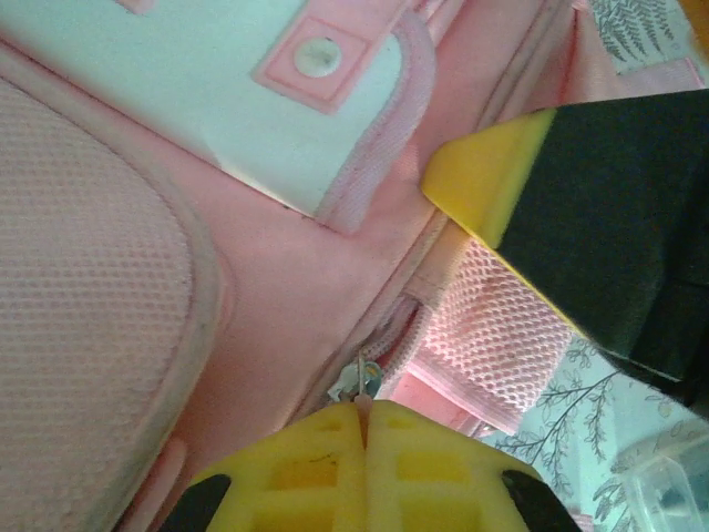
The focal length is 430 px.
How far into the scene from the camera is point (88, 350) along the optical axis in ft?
0.317

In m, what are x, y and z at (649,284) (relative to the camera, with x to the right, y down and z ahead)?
(0.058, 0.004, 0.085)

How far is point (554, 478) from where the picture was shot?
206 mm

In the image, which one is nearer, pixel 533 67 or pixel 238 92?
pixel 238 92

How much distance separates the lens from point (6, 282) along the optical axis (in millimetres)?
98

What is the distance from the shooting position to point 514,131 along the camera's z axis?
103mm

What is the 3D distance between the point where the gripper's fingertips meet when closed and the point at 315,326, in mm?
28

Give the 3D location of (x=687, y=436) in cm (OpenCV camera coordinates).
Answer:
(18.2, 9.4, 23.7)

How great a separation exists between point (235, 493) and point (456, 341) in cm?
9.9

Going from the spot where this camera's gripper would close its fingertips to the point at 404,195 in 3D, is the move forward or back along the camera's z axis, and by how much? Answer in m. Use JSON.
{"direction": "forward", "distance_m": 0.031}

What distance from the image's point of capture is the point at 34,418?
3.60 inches

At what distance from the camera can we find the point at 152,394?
95 mm

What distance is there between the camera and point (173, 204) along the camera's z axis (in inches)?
4.28

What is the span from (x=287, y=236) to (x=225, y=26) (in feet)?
0.197

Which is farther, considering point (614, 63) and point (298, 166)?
point (614, 63)

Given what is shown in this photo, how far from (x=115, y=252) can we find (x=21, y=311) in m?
0.023

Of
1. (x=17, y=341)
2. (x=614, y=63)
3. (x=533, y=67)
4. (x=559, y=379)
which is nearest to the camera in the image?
(x=17, y=341)

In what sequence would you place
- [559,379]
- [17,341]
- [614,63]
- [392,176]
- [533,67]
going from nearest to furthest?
[17,341], [392,176], [533,67], [559,379], [614,63]

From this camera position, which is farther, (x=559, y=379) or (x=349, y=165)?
(x=559, y=379)

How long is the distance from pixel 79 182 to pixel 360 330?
80 mm

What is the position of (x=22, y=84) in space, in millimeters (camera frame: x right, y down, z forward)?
(-87, -47, 111)

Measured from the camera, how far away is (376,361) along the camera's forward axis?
0.116 meters

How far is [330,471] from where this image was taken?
0.070 m

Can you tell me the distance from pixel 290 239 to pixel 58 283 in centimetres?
5.5

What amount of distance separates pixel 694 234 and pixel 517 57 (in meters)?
0.087

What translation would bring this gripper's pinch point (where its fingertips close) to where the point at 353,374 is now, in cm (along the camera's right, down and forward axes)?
(-0.3, -0.7, 1.4)

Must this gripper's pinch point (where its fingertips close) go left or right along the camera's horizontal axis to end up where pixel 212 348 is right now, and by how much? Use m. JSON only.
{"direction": "left", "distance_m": 0.037}
